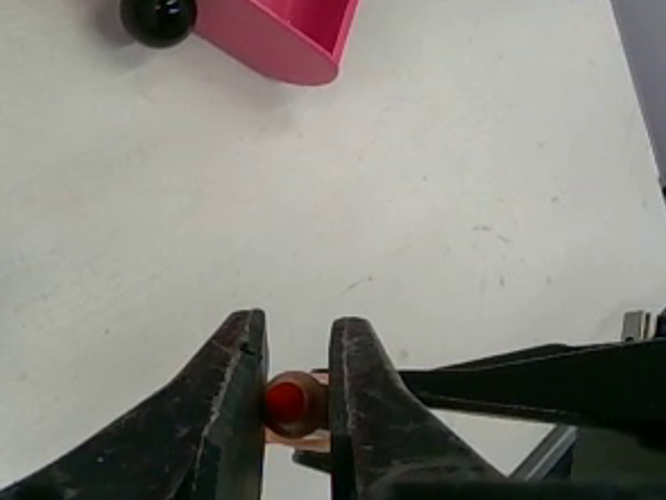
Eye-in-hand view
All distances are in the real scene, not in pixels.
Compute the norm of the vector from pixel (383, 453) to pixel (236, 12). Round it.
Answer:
Best guess: 0.31 m.
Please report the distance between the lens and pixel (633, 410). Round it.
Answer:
Somewhere near 0.18 m.
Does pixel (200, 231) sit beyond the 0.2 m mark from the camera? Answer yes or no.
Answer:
yes
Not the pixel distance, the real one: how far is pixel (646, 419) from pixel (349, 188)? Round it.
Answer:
Roughly 0.29 m.
